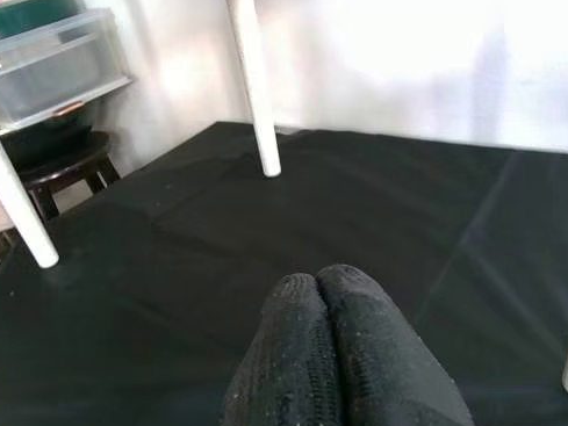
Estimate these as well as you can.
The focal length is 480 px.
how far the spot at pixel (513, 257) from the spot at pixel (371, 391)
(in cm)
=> 42.3
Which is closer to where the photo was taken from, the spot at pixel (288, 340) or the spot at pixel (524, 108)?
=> spot at pixel (288, 340)
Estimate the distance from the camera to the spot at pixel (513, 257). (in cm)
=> 43.2
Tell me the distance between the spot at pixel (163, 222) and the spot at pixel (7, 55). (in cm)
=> 49.5
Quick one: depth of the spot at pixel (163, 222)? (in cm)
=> 63.5
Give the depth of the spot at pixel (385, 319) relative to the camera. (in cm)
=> 7.2
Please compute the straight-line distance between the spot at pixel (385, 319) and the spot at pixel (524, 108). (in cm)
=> 62.2
